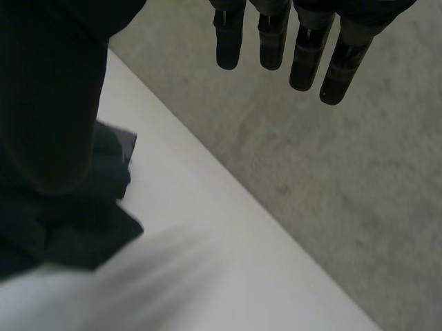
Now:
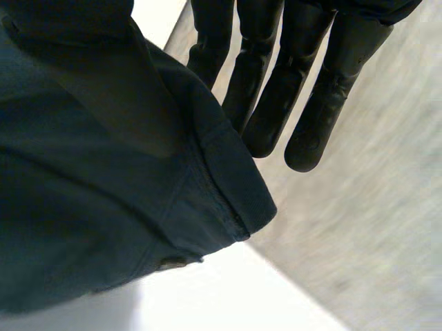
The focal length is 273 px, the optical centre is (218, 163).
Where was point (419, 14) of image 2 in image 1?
out of view
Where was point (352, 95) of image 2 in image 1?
hidden
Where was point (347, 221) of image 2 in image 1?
[300, 137]
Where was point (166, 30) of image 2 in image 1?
out of view
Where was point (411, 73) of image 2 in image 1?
out of view
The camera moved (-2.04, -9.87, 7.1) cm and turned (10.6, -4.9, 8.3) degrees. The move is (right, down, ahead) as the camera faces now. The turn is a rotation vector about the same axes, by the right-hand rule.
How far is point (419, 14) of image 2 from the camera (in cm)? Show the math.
In image 1: out of view, so can't triangulate
Depth ≈ 54.2 cm
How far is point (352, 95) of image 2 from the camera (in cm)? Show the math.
In image 1: hidden, so can't triangulate
Depth ≈ 59.1 cm
